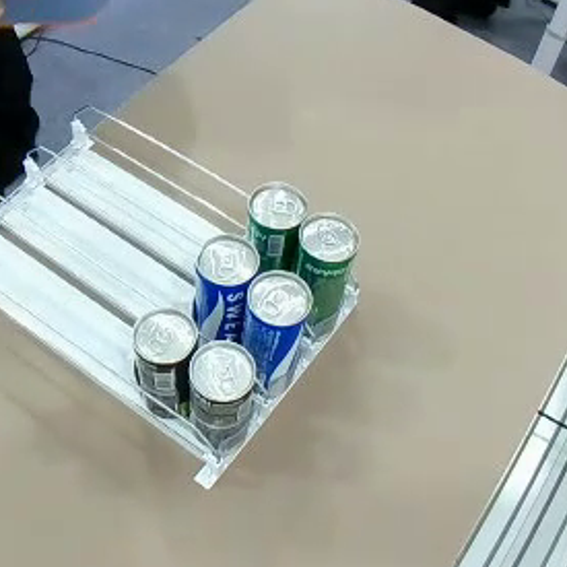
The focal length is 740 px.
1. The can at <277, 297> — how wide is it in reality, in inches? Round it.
Approx. 2 inches
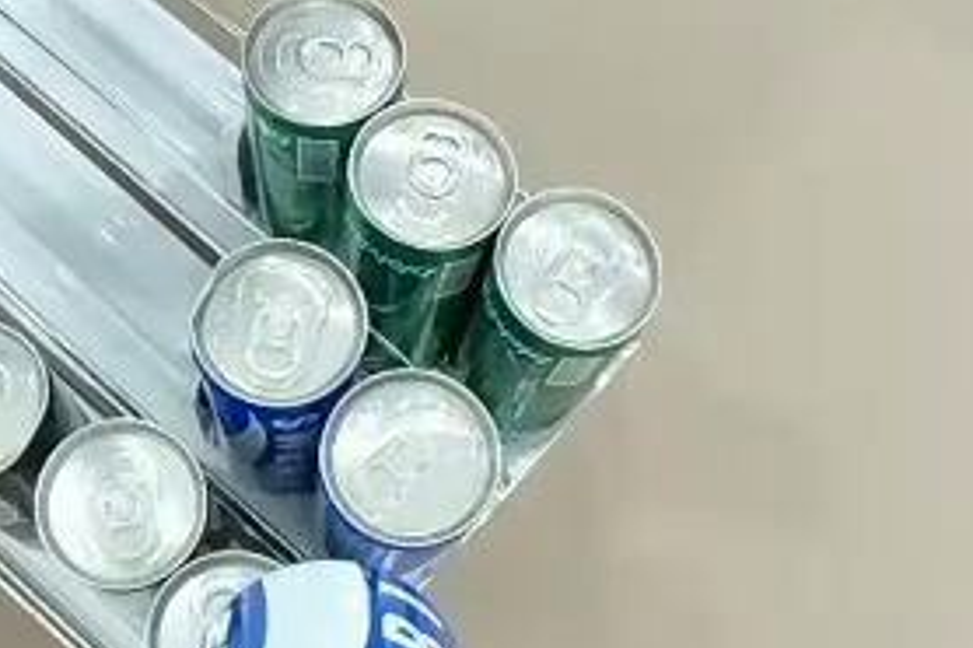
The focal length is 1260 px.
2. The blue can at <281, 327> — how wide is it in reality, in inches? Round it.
Approx. 2 inches
